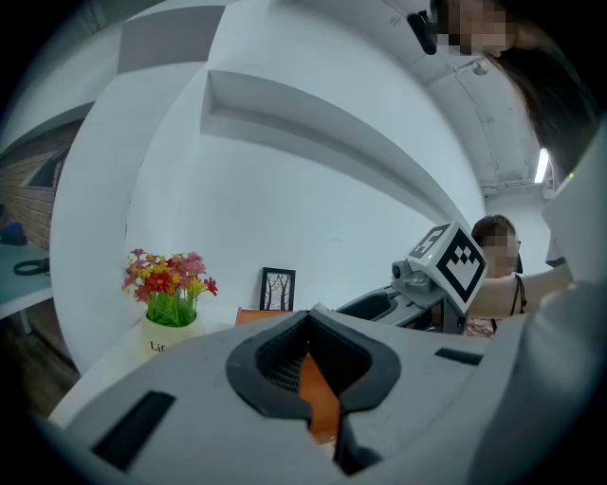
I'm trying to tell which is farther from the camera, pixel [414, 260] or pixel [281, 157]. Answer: pixel [281, 157]
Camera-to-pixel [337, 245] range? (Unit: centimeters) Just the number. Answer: 56.7
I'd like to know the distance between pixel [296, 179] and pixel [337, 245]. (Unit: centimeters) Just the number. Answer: 30.1
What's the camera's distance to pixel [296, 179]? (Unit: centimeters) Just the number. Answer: 50.0
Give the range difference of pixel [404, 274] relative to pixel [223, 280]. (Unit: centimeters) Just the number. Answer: -26.5
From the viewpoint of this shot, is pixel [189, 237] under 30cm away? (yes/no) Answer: no
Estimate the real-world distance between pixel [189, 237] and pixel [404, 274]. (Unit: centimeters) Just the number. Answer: 53.0
